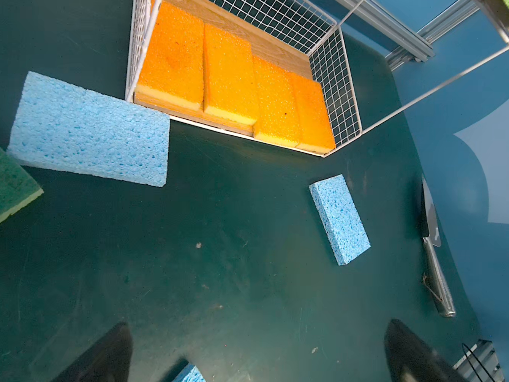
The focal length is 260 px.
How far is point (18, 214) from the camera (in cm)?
19.4
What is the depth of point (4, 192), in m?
0.180
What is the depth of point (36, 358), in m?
0.177
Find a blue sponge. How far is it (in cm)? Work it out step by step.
Pixel: (82, 132)
Endpoints: (83, 173), (105, 95)
Size in pixels = √((105 − 83)² + (173 − 95)²) = 81 px
Real size ≈ 7.1 cm
Depth = focal length × real size / size in pixels = 260 × 7.1 / 81 = 22.8 cm
